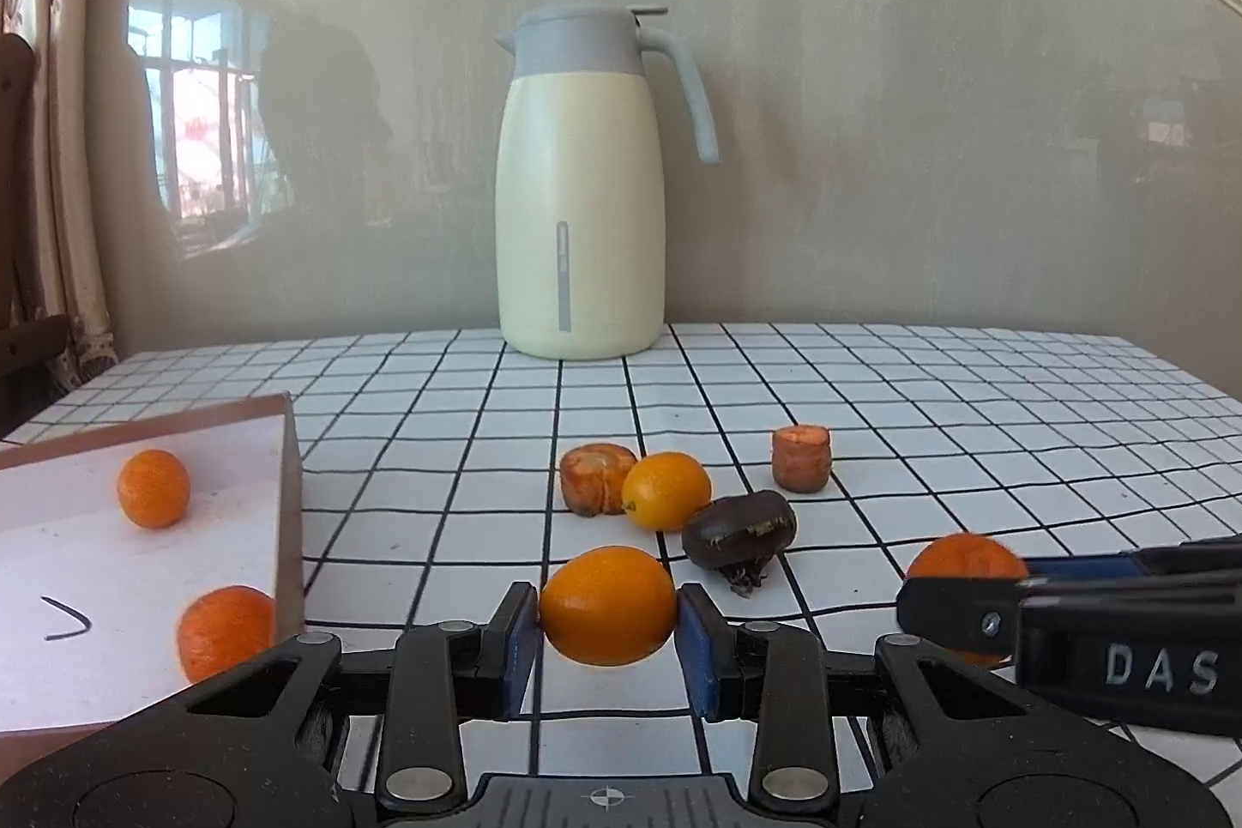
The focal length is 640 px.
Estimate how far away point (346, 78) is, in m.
0.496
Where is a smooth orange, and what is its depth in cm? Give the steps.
Position in the image: (609, 605)
Opposite edges: (602, 547), (615, 666)
Size in the image = √((615 − 602)² + (666 − 547)²) = 120 px
True size ≈ 2.7 cm
Distance = focal length × true size / size in the image = 640 × 2.7 / 120 = 14.4 cm
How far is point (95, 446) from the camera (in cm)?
25.1
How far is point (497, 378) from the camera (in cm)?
44.4
